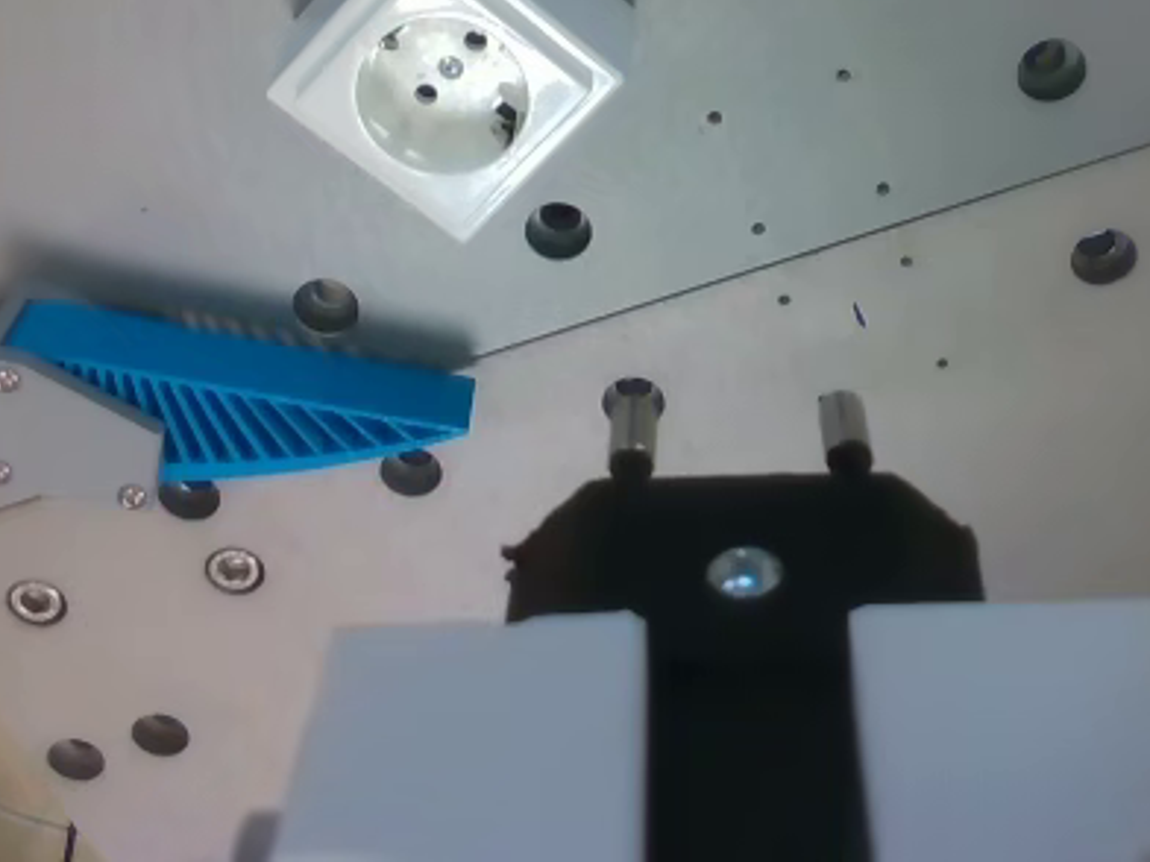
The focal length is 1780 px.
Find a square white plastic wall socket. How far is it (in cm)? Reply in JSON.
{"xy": [459, 48], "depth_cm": 42.7}
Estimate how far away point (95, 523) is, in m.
0.540
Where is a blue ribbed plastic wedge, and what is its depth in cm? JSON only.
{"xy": [244, 406], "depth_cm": 48.2}
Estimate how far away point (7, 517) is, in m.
0.539
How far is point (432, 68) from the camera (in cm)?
43.0
